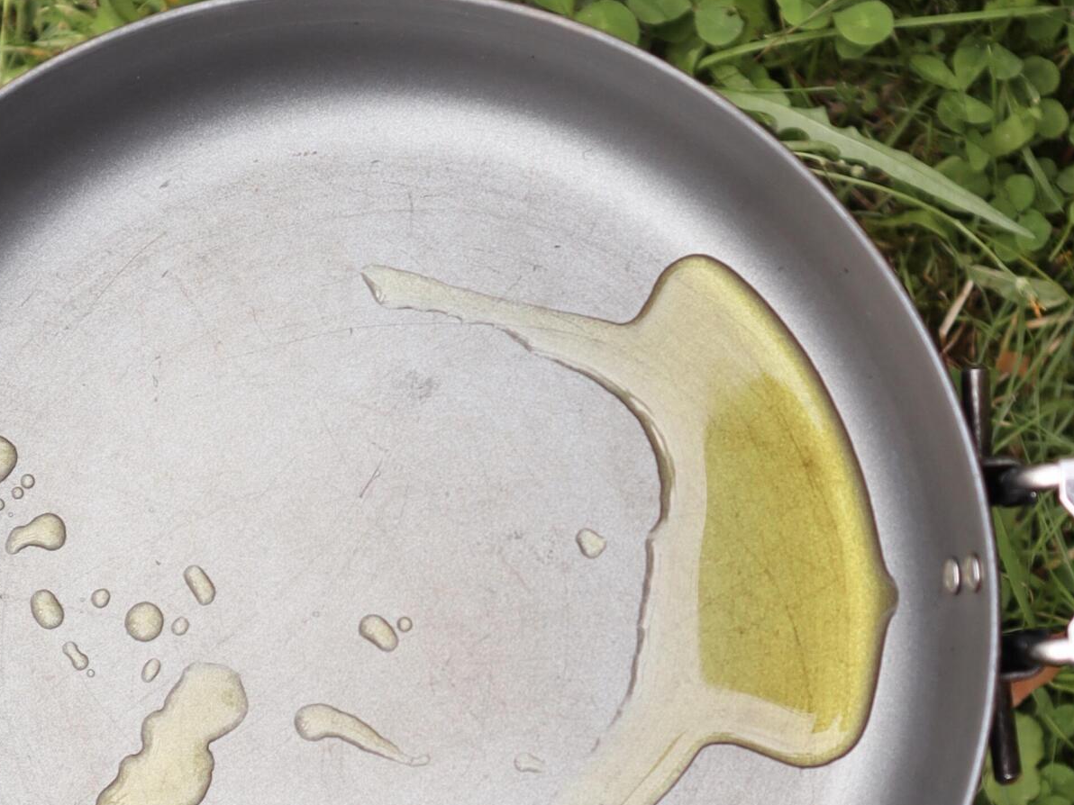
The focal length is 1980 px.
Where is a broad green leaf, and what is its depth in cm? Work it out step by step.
Location: (870, 158)
Endpoints: (724, 91), (1024, 230)
Apparent span = sqrt((1024 - 724)^2 + (230 - 91)^2) = 331 px
Actual span: about 5.4 cm
Depth = focal length * actual span / apparent span = 1980 * 5.4 / 331 = 32.3 cm
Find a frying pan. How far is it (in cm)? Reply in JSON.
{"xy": [308, 516], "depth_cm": 31.2}
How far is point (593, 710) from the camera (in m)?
0.311
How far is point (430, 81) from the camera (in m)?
0.315
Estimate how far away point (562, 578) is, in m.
0.311
